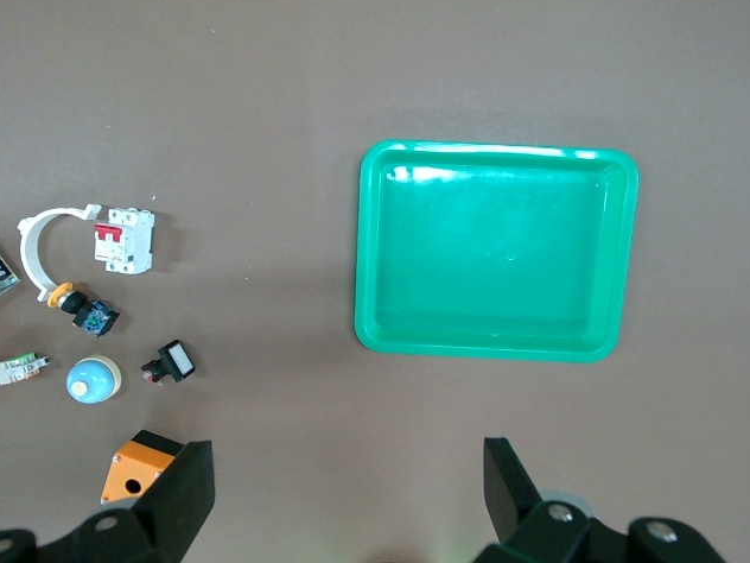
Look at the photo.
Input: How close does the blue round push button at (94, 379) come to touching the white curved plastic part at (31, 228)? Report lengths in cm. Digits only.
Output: 9.2
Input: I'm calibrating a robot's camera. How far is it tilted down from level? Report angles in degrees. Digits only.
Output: 80
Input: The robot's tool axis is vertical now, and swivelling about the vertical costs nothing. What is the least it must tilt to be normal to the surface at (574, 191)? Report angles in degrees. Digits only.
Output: 1
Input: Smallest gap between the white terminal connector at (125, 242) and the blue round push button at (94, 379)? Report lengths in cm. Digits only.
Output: 13.6
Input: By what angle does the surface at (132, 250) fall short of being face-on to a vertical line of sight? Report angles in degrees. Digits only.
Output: 87
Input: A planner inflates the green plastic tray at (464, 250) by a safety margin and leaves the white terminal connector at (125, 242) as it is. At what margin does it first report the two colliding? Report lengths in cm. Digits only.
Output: 26.3
